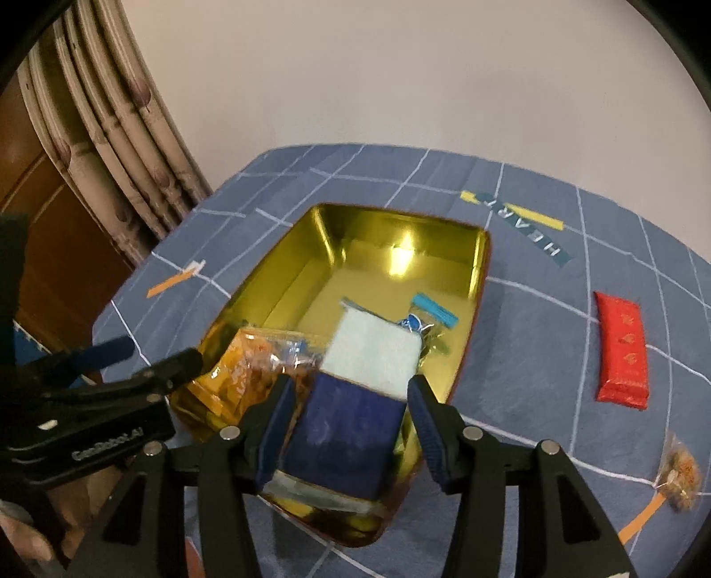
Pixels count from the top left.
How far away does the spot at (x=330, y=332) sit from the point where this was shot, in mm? ~228 millimeters
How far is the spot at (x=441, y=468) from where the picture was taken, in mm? ~66 millimeters
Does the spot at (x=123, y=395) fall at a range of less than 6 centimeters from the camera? Nope
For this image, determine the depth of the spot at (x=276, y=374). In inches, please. ~7.0 inches
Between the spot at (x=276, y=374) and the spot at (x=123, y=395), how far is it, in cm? ~10.6 centimeters
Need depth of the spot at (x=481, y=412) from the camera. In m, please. ~0.163 meters
